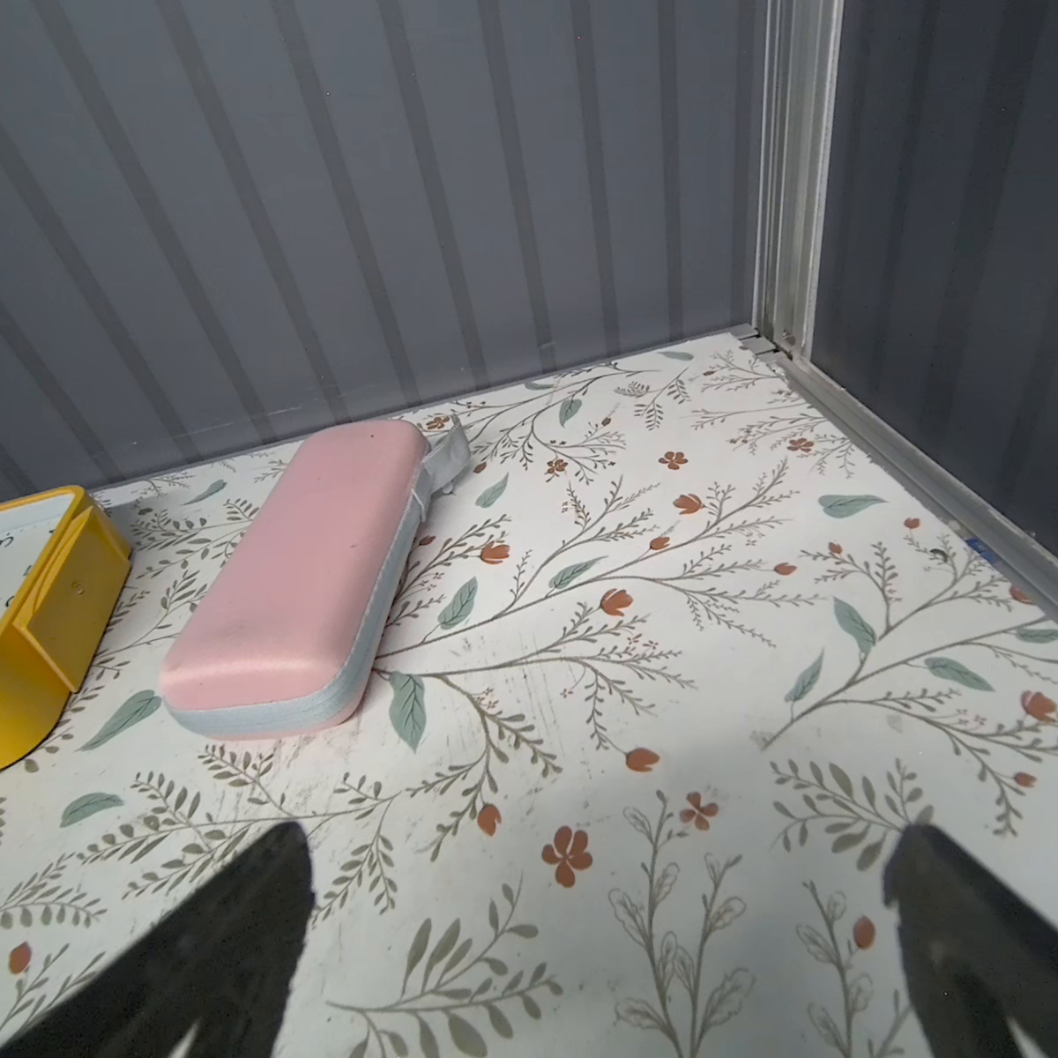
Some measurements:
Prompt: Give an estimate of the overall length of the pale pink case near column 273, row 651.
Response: 6.8 in

